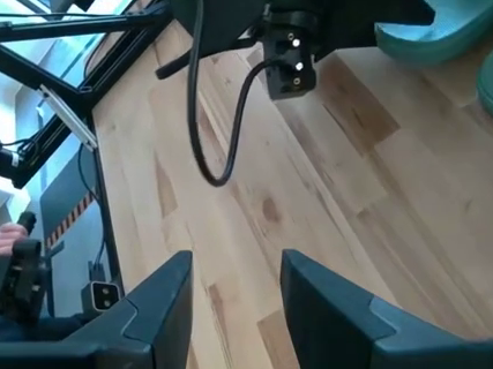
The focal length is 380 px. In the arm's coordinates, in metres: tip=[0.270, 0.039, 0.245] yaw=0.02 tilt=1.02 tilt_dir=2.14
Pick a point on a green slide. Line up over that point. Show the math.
Green slide: at (423, 45)
Where the gripper would land: (441, 337)
Gap right in the picture ≈ 0.053 m (measured in the arm's xy plane; from this camera angle, the point appears left of the landing spot)
Gap up in the picture ≈ 0.234 m
Picture right, in the arm's axes = (cos(yaw), sin(yaw)) = (cos(0.02), sin(0.02)) = (1.000, 0.020)
Picture up, in the arm's axes = (-sin(yaw), cos(yaw)) = (-0.020, 1.000)
Move = gap right × picture right + gap up × picture up = 0.053 × (1.000, 0.020) + 0.234 × (-0.020, 1.000) = (0.048, 0.235) m
New position = tip + move = (0.270, 0.039) + (0.048, 0.235) = (0.318, 0.274) m
Length of the move = √(0.048² + 0.235²) = 0.240 m
Lined up before moving (within 0.02 m)? 0.240 ≥ 0.02, so no
